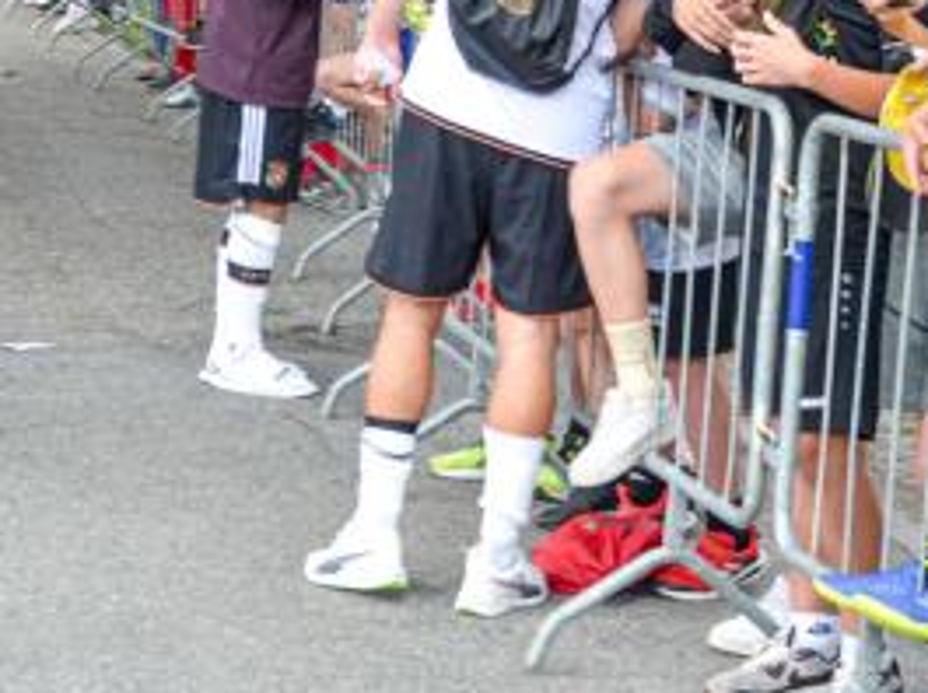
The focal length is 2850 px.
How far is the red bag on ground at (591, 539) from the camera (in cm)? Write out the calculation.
Opposite edges: (537, 568), (666, 493)
Physical span ≈ 36.1 cm
Span in the image = √((666 - 537)² + (568 - 493)²) = 149 px
Depth = focal length · physical span / span in the image = 2850 · 36.1 / 149 = 690.5 cm
